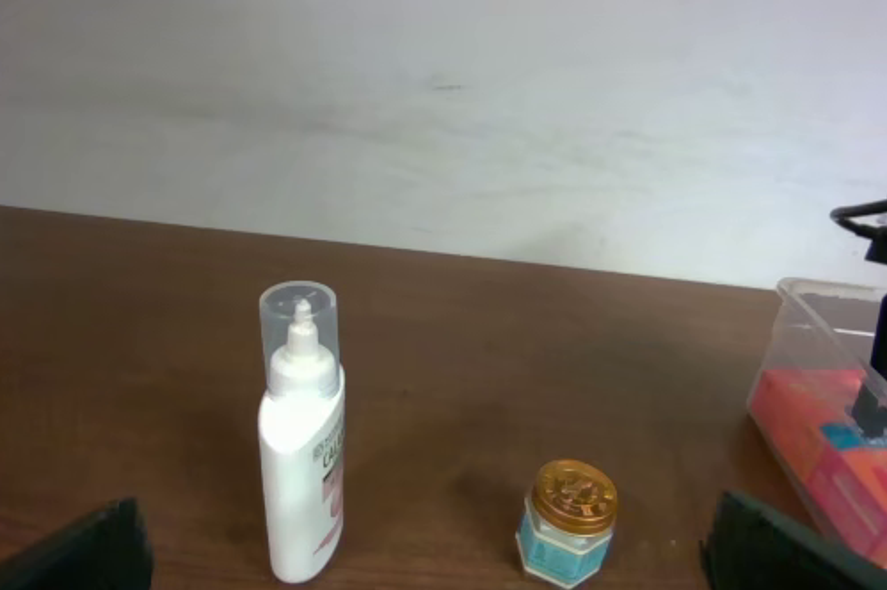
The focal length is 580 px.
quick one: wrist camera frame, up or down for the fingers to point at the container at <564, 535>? Down
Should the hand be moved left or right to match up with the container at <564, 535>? Right
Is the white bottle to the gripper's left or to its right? Left
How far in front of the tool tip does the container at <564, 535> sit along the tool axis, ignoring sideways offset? 0.123 metres
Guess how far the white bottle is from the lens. 0.226 metres
